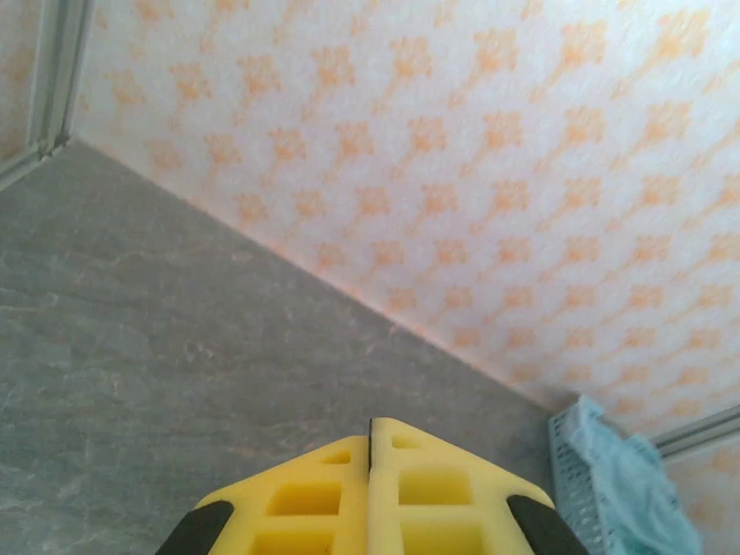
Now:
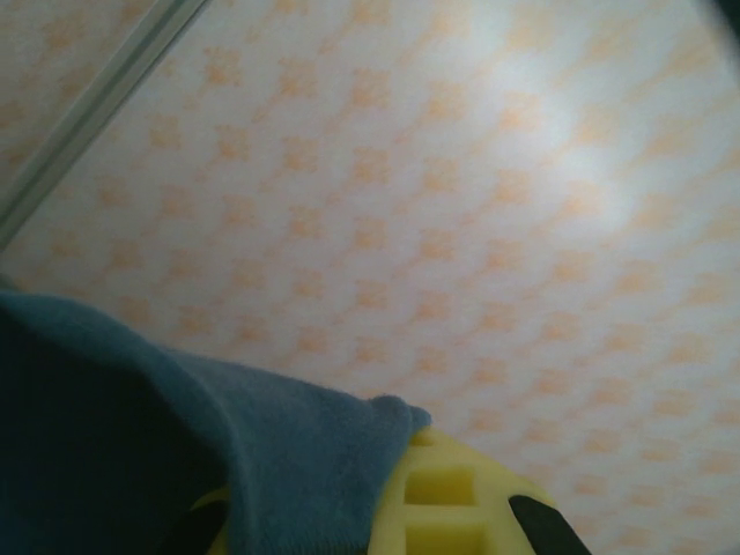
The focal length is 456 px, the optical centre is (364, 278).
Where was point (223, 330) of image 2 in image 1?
[322, 147]
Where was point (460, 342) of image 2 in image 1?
[621, 89]
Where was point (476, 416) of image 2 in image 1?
[645, 186]
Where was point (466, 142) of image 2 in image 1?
out of view
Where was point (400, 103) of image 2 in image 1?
out of view
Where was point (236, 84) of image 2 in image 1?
out of view
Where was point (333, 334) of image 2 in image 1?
[451, 120]
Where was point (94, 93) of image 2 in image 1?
out of view
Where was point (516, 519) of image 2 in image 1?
on the gripper
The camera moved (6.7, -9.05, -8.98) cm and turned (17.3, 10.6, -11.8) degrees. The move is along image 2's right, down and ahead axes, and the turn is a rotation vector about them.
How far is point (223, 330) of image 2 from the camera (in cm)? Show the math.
In image 1: (322, 147)
Lens distortion: small
Corrected for the turn = (322, 147) rotated by (-17.3, -10.6, 11.8) degrees = (252, 271)
Parallax in y = 271 − 330 = -59 px
Pixels from centre = 271 − 278 = -7 px
Depth = (focal length × move down − pixels from centre × move ahead) ÷ parallax = (456 × (-9.05) − (-7) × (-8.98)) ÷ (-59) = (-4126.8 − 62.86) ÷ (-59) = -4189.66 ÷ (-59) = 71.0 cm
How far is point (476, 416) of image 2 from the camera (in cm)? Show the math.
In image 1: (645, 186)
Lens distortion: small
Corrected for the turn = (645, 186) rotated by (-17.3, -10.6, 11.8) degrees = (538, 373)
Parallax in x = 538 − 476 = 62 px
Pixels from centre = 538 − 364 = 174 px
Depth = (focal length × move right − pixels from centre × move ahead) ÷ parallax = (456 × 6.7 − 174 × (-8.98)) ÷ 62 = (3055.2 − (-1562.52)) ÷ 62 = 4617.72 ÷ 62 = 74.5 cm
